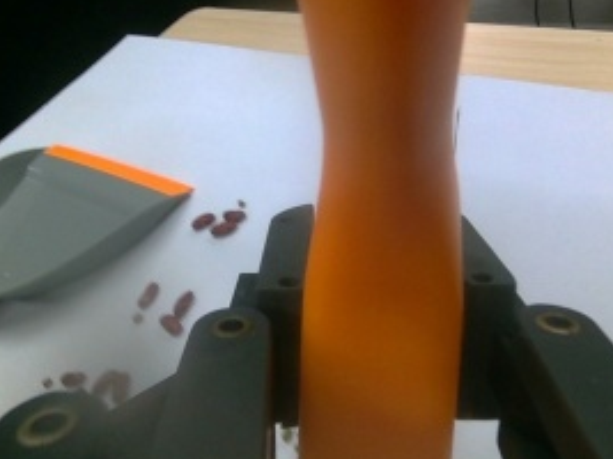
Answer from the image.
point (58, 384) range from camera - 11.2 in
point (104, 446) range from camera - 2.4 in
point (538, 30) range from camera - 15.9 in
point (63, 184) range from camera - 15.9 in
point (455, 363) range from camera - 3.0 in
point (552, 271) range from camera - 9.6 in
